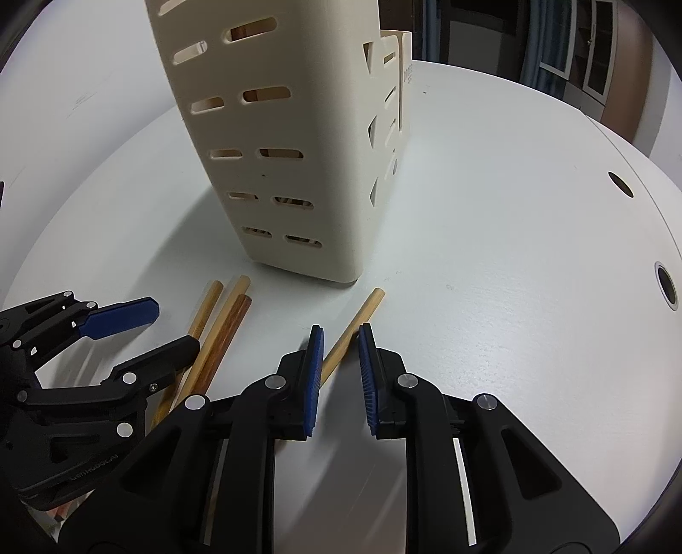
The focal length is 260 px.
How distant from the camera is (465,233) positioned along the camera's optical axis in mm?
158

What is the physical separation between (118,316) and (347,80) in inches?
5.86

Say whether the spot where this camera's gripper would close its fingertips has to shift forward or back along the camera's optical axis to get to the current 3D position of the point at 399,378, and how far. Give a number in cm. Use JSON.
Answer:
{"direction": "back", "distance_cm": 5.2}

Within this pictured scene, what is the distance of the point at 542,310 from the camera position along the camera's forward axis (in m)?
0.120

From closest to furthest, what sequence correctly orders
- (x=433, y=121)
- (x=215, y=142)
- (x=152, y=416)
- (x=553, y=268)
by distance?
1. (x=215, y=142)
2. (x=152, y=416)
3. (x=553, y=268)
4. (x=433, y=121)

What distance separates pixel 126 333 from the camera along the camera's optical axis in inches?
5.33

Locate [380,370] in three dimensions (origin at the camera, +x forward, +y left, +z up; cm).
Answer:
(8.4, -1.4, -3.5)

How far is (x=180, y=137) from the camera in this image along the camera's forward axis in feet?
1.087

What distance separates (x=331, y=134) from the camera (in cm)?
7.2

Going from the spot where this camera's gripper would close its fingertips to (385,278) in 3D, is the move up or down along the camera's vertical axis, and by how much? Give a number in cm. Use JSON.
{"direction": "up", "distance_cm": 3.1}

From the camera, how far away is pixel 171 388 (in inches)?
4.44

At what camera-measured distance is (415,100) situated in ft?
1.011

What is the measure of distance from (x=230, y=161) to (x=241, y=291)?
0.264 ft

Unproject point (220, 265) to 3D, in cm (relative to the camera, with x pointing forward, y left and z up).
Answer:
(16.0, 7.9, 0.3)

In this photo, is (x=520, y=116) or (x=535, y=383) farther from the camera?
(x=520, y=116)

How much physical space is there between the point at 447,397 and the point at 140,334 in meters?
0.181

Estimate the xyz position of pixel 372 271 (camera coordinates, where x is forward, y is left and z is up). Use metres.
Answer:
(0.147, -0.018, -0.001)

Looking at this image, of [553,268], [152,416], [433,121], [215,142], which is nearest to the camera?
[215,142]

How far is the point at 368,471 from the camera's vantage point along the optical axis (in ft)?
0.288

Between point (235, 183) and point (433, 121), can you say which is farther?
point (433, 121)

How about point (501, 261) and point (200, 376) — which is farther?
point (501, 261)

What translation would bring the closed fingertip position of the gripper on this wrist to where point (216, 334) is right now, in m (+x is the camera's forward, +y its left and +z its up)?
(0.001, 0.070, 0.000)

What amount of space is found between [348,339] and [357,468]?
0.063m

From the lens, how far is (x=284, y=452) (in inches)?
3.73

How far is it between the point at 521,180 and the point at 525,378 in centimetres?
18.0

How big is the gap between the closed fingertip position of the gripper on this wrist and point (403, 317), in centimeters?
3.3

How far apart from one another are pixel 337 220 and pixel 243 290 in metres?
0.078
